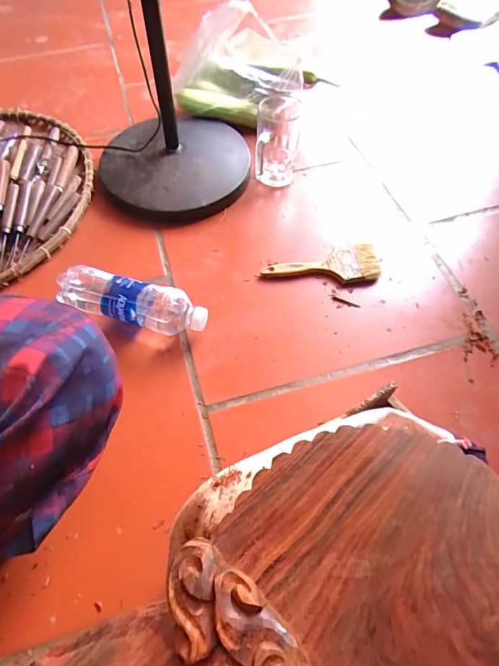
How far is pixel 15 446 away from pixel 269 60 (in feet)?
2.59

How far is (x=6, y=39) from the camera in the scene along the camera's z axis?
3.747 feet

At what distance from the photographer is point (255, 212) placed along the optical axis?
71.0cm

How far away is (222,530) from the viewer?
0.765 ft

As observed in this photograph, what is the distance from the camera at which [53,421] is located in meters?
0.32

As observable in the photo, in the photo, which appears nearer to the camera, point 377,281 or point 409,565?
point 409,565

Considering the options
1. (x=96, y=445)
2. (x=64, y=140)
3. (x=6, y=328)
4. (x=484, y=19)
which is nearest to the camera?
(x=6, y=328)

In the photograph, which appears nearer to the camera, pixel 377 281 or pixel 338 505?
pixel 338 505

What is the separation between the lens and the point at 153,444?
48.7 centimetres

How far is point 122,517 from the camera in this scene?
1.475 feet

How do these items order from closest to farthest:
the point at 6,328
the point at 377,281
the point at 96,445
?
the point at 6,328 → the point at 96,445 → the point at 377,281

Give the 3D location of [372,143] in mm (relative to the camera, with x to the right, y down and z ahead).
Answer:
(359, -558, 1185)

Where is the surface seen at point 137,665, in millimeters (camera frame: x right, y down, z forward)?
(-57, 166, 209)

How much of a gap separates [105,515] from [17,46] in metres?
1.32

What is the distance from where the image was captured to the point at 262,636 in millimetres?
194

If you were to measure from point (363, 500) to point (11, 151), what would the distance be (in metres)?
0.88

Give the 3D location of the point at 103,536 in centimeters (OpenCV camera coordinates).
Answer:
(-15.7, 21.8, 44.1)

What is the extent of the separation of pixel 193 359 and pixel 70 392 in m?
0.23

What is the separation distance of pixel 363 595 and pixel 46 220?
688 mm

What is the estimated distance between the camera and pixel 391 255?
2.166 feet

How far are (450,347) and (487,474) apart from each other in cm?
37.4

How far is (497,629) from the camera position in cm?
19.2

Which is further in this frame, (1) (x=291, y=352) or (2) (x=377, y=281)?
(2) (x=377, y=281)
